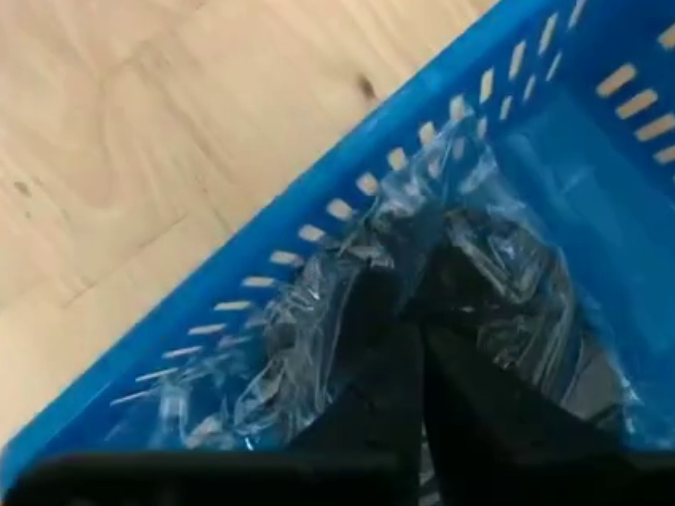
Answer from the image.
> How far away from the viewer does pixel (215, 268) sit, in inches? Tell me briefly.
Looks like 3.6 inches.
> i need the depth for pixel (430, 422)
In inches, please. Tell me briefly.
Around 3.5 inches.
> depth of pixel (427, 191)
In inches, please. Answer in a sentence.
It's roughly 4.9 inches from the lens.
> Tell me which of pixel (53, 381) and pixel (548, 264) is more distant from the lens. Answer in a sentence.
I'd go with pixel (53, 381).
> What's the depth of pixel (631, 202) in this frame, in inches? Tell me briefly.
About 5.1 inches.
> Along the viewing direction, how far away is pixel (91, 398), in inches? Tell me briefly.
Close to 3.8 inches.
